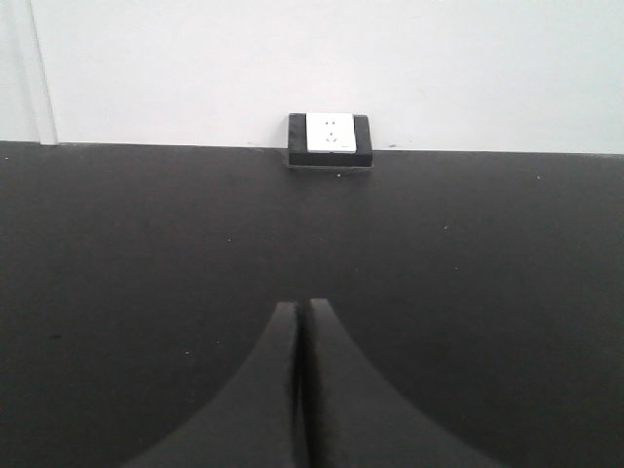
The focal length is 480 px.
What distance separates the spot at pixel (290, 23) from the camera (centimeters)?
about 80.5 centimeters
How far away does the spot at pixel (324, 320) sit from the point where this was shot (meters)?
about 0.106 meters
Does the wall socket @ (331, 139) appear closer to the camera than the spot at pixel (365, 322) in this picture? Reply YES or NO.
NO
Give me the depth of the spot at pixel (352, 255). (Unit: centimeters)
about 58.2 centimeters
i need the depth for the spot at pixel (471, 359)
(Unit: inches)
about 17.2 inches
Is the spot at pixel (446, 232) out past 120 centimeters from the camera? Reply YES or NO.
NO
